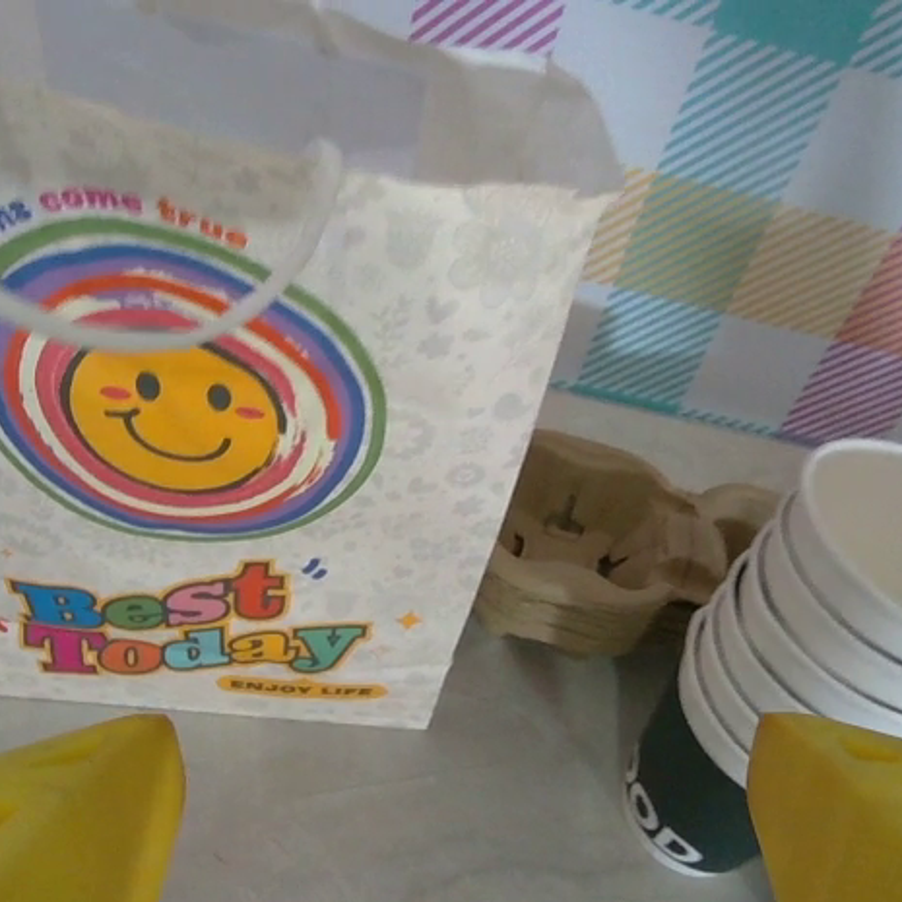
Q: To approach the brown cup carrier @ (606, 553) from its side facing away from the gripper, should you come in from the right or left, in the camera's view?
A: right
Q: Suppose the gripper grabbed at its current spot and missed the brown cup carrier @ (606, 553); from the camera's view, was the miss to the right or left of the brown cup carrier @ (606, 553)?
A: left
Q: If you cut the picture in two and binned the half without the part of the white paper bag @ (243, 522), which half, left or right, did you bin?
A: right
